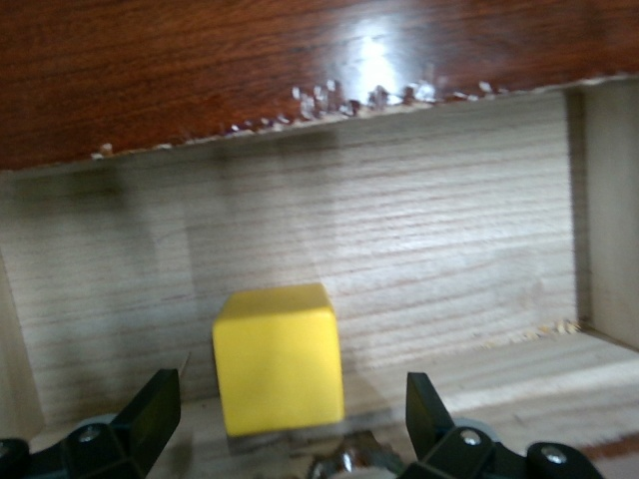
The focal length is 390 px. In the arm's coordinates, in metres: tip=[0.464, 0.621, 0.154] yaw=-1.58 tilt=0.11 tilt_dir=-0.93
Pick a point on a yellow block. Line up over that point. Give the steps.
Yellow block: at (279, 357)
Where the gripper would land: (296, 381)
Gap right in the image ≈ -0.007 m
Gap up in the image ≈ 0.015 m
Image right, in the arm's axes = (cos(yaw), sin(yaw)) = (cos(-1.58), sin(-1.58)) = (-0.009, -1.000)
Image up, in the arm's axes = (-sin(yaw), cos(yaw)) = (1.000, -0.009)
Move = gap right * image right + gap up * image up = -0.007 * (-0.009, -1.000) + 0.015 * (1.000, -0.009) = (0.015, 0.007) m
Goal = tip + move = (0.464, 0.621) + (0.015, 0.007) = (0.479, 0.628) m
Length of the move = sqrt(0.015^2 + 0.007^2) = 0.017 m
Lined up before the move (within 0.02 m)? 0.017 < 0.02, so yes
